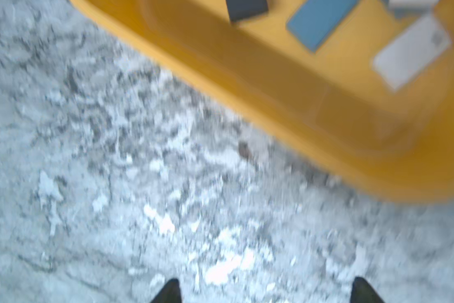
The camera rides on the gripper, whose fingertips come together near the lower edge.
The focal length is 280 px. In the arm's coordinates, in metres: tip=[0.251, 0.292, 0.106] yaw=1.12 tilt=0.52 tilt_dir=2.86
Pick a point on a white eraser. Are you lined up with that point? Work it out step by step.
White eraser: at (422, 43)
Going straight down, the gripper lands at: (281, 225)
Gap right in the picture ~ 0.089 m
Gap up in the picture ~ 0.111 m
Picture right, in the arm's axes = (cos(yaw), sin(yaw)) = (cos(1.12), sin(1.12)) = (0.436, 0.900)
Picture up, in the arm's axes = (-sin(yaw), cos(yaw)) = (-0.900, 0.436)
Move = gap right * picture right + gap up * picture up = 0.089 * (0.436, 0.900) + 0.111 * (-0.900, 0.436) = (-0.061, 0.128) m
New position = tip + move = (0.251, 0.292) + (-0.061, 0.128) = (0.190, 0.420) m
Distance to move = sqrt((-0.061)**2 + 0.128**2) = 0.142 m
Lined up (within 0.02 m)? 0.142 >= 0.02, so no
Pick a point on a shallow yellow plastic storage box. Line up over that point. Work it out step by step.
Shallow yellow plastic storage box: at (420, 143)
Going straight down, the gripper lands at: (281, 225)
Gap right in the picture ~ 0.088 m
Gap up in the picture ~ 0.053 m
Picture right, in the arm's axes = (cos(yaw), sin(yaw)) = (cos(1.12), sin(1.12)) = (0.436, 0.900)
Picture up, in the arm's axes = (-sin(yaw), cos(yaw)) = (-0.900, 0.436)
Move = gap right * picture right + gap up * picture up = 0.088 * (0.436, 0.900) + 0.053 * (-0.900, 0.436) = (-0.009, 0.102) m
New position = tip + move = (0.251, 0.292) + (-0.009, 0.102) = (0.242, 0.394) m
Distance to move = sqrt((-0.009)**2 + 0.102**2) = 0.102 m
Lined up to begin with (within 0.02 m)? 0.102 >= 0.02, so no
